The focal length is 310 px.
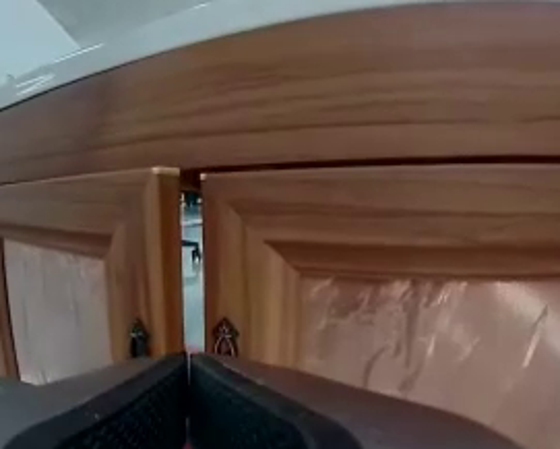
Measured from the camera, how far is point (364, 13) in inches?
6.00

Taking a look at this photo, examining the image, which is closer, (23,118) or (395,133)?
(395,133)

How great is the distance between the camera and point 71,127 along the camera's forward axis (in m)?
0.203

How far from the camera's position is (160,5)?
6589 mm

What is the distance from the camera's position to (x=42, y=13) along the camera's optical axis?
3081 mm

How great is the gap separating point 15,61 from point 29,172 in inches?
179.91

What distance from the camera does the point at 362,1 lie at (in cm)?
15.2

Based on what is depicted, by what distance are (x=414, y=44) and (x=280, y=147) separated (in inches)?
3.56

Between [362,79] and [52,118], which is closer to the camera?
[362,79]

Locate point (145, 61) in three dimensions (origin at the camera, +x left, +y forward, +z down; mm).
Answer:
(87, 182, -113)

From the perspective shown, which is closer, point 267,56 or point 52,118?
point 267,56

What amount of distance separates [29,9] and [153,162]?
5.206 metres

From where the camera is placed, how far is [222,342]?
196 mm

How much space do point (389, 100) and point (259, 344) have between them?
15.7 centimetres

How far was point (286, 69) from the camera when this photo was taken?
0.542 ft

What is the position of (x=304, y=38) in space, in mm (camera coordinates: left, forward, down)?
(-18, 161, -102)

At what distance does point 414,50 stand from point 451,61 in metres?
0.020

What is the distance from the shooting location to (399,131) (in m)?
0.159

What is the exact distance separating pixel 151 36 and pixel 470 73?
0.195m

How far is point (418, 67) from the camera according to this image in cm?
15.2

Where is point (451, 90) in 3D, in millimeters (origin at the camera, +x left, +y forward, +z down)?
(-90, 150, -64)
